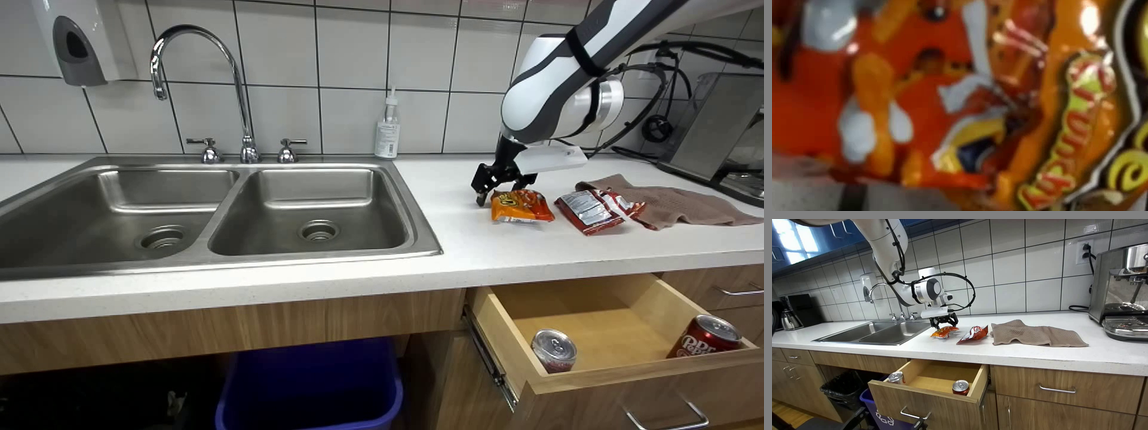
<question>what depth is the puffy orange-and-red plastic snack bag at column 1005, row 48 at</question>
<answer>4 inches</answer>
<question>What's the depth to the surface at column 1111, row 90?</question>
<answer>4 inches</answer>
<question>Distance of the surface at column 989, row 100 from the lens?</question>
<answer>4 inches</answer>
<question>i need the depth for the surface at column 928, row 144</question>
<answer>4 inches</answer>
<question>What's the as-the-crow-flies distance from the puffy orange-and-red plastic snack bag at column 1005, row 48 to the surface at column 1125, row 71?</question>
<answer>1 inch</answer>
<question>Say whether the surface at column 991, row 86 is located less than 2.1 inches from the camera that shot this. Write 1 for yes and 0 for no.</question>
<answer>0</answer>
<question>How far away does the surface at column 834, row 28 sit from the point where this was shot?</question>
<answer>3 inches</answer>
<question>Report the depth value at the surface at column 1061, row 52.</question>
<answer>4 inches</answer>
